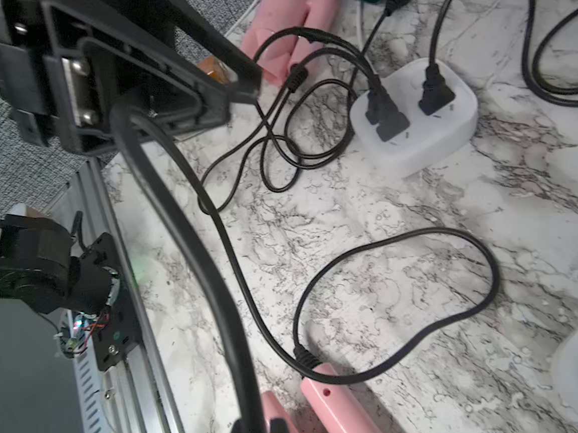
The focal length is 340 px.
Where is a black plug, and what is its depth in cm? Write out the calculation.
Position in the image: (382, 108)
Endpoints: (368, 94), (397, 134)
Size in the image = sqrt((397 - 368)^2 + (134 - 94)^2) = 49 px
Actual size: about 4.5 cm
Distance from the camera = focal length * actual size / size in the image = 340 * 4.5 / 49 = 31.2 cm
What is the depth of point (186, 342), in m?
0.396
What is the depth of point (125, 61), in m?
0.158
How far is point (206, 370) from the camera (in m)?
0.368
